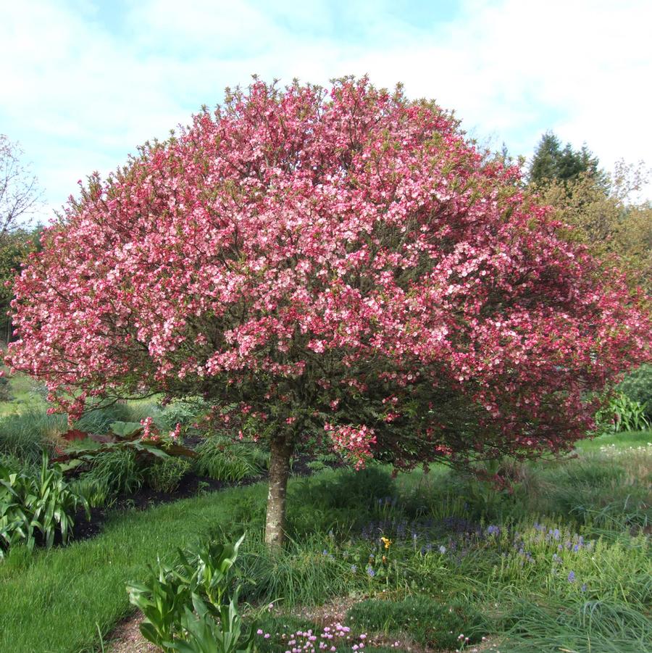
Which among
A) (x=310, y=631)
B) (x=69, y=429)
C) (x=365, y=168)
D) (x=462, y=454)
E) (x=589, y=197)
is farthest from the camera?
(x=589, y=197)

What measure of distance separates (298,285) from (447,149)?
5.67 ft

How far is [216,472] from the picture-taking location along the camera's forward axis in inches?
362

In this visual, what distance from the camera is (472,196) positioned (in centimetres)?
454

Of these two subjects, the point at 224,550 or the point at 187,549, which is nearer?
the point at 224,550

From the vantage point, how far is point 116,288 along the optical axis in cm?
471

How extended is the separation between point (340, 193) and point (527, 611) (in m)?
3.57

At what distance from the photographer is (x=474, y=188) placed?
15.0 ft

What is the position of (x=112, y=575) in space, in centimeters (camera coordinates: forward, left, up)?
(508, 185, -215)

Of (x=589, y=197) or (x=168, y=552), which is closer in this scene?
(x=168, y=552)

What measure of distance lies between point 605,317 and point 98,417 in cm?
916

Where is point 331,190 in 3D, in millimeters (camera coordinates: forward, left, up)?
(4566, -42, 1054)

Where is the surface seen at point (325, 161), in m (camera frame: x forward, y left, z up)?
(5.79, 0.00, 1.62)

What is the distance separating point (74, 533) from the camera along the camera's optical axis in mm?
6289

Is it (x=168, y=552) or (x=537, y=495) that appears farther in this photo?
(x=537, y=495)

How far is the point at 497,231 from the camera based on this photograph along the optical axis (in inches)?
197

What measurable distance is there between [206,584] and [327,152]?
397 cm

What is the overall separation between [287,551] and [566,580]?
2496 millimetres

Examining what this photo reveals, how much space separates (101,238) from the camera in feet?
18.3

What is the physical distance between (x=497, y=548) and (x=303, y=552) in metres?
1.98

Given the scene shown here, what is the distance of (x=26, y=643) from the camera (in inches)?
160

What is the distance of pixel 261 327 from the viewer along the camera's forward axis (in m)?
4.27

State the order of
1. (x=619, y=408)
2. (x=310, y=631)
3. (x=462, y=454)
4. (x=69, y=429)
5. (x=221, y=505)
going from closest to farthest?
1. (x=310, y=631)
2. (x=462, y=454)
3. (x=221, y=505)
4. (x=69, y=429)
5. (x=619, y=408)
